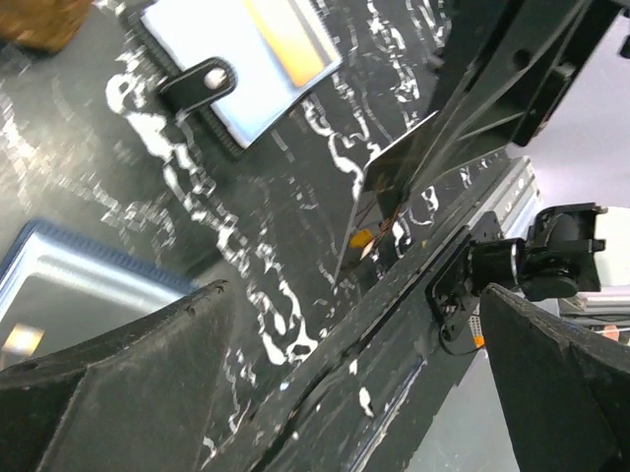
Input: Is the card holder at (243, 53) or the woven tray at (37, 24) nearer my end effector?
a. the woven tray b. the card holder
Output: a
